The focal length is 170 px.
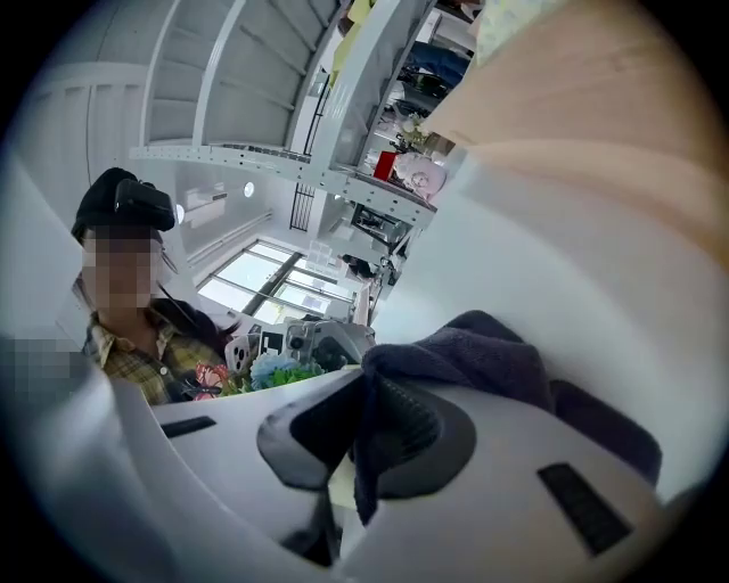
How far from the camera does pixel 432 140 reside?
0.471 meters

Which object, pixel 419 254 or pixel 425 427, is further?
pixel 419 254

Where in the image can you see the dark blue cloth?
(480, 353)

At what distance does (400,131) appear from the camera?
49.5 centimetres

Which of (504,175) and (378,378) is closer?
(378,378)

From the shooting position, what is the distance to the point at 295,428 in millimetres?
54

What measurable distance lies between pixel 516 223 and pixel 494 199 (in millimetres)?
44

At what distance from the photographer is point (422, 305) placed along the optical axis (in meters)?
0.211

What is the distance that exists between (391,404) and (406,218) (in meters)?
0.408

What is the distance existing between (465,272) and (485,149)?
10.3cm

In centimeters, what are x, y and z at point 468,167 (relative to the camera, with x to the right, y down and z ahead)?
(13.1, -15.9, 18.2)

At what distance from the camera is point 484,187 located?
5.60 inches

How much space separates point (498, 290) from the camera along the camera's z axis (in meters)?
0.102

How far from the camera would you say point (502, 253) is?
0.345ft

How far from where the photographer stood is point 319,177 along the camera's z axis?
0.359m

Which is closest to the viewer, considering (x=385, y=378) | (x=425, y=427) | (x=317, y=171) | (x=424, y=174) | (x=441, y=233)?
(x=425, y=427)

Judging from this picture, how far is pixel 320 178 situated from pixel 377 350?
1.363 feet

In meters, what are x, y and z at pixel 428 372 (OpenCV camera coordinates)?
(0.033, 0.047, 0.086)
